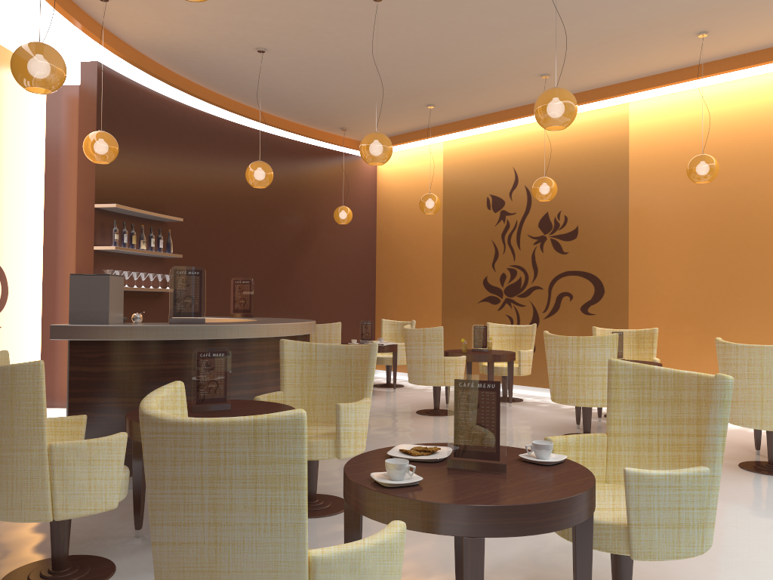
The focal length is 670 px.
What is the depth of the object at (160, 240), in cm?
799.7
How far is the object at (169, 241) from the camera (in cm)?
816.4
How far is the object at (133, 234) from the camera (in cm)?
751.4
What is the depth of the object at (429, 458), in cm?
256.8
